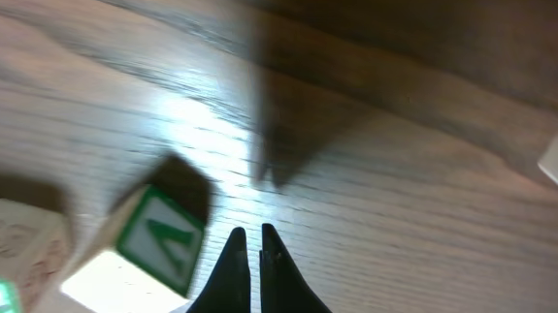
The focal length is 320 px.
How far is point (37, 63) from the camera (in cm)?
9.3
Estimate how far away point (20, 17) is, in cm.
8.6
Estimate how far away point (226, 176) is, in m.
0.11
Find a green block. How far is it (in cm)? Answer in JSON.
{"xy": [160, 239], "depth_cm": 10.1}
